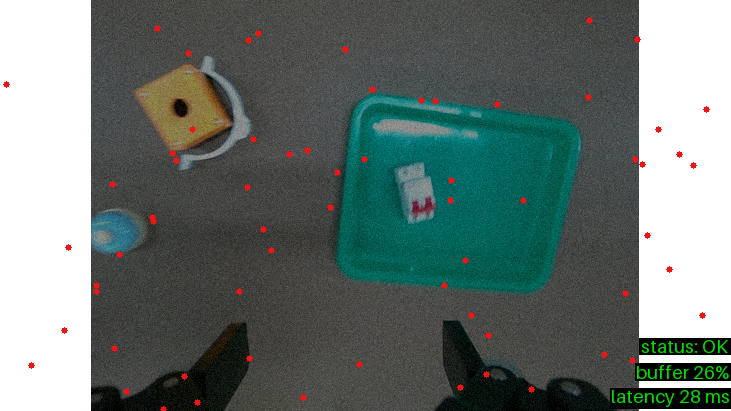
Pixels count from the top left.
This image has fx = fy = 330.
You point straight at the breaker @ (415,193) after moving 0.08 metres right and 0.05 metres up.
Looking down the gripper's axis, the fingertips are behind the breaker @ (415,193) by 0.27 metres.
